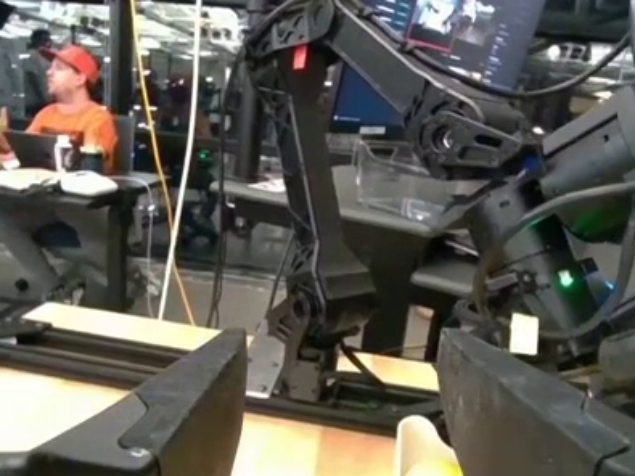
> Distance of the spot at <338, 394> from the lens? Roughly is fine.
It's about 2 ft away.
> Distance of the spot at <378, 179> from the lens? Roughly is fine.
It's about 3 ft away.
> Distance of the spot at <243, 288> from the lens? Roughly is fine.
It's about 10 ft away.
> Distance of the spot at <139, 87> from the lens? Roughly is fine.
It's about 10 ft away.
> Distance of the spot at <31, 224> from the lens? Roughly is fine.
It's about 6 ft away.
> Distance of the spot at <8, 150> from the lens? Roughly is fine.
It's about 7 ft away.
> how far away is the spot at <139, 87> from the spot at <8, 150>
Roughly is fine.
Somewhere around 4 ft.
